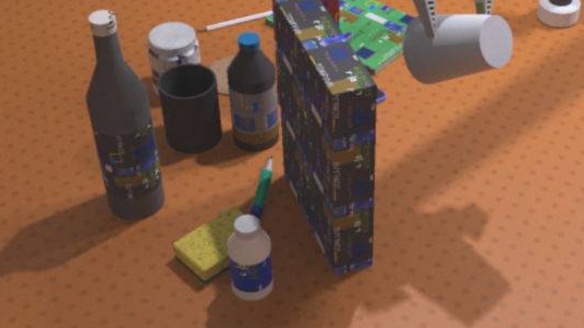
Measured from the camera, the bottle @ (122,128) is 127 cm away.
Looking through the camera, the pencil @ (235,22) is about 172 cm away.
Of the two, the marker @ (262,190) and the cup @ (457,47), the one nearest the camera is the cup.
A string stretched from the bottle @ (122,128) to the pencil @ (235,22) would measure 50 cm.
From the lens, the spot at pixel (420,31) is about 121 cm away.
Comparing how far the spot at pixel (69,32) and the spot at pixel (278,145) are from the camera, the nearer is the spot at pixel (278,145).
